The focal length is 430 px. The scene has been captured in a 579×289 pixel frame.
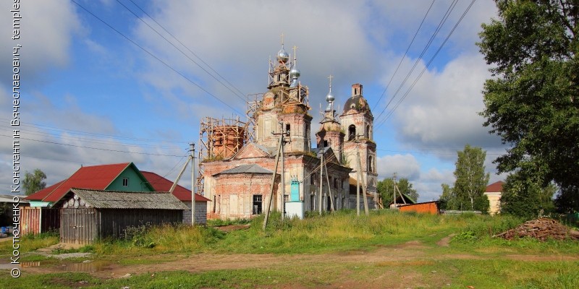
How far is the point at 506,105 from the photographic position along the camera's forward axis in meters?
17.9

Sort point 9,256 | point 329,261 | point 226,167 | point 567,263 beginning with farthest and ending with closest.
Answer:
point 226,167, point 9,256, point 329,261, point 567,263

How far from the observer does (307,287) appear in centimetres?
948

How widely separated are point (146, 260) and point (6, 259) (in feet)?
18.4

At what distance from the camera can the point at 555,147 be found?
698 inches

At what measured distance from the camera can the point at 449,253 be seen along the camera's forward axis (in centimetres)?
1548

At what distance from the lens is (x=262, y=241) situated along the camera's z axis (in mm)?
19016

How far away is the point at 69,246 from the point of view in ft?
63.1

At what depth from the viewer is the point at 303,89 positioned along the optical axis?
48.5 m

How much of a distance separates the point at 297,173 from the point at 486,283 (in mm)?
30246

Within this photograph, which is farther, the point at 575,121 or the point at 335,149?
the point at 335,149

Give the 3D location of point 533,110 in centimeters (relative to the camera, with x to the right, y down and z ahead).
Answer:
(1002, -138, 1744)

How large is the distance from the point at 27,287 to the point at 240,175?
28.1m

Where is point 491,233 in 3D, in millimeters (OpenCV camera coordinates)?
(8489, 3751, 17844)

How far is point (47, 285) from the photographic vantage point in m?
9.91

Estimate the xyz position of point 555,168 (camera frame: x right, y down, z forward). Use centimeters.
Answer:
(1162, 106, 1858)

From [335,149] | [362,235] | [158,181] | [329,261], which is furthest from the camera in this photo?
[335,149]

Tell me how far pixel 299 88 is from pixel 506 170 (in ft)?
96.5

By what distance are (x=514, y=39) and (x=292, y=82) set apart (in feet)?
114

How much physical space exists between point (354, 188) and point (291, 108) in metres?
17.8

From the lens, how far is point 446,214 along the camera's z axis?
1513 inches

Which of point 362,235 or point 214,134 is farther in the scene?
point 214,134

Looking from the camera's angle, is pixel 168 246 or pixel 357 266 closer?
pixel 357 266
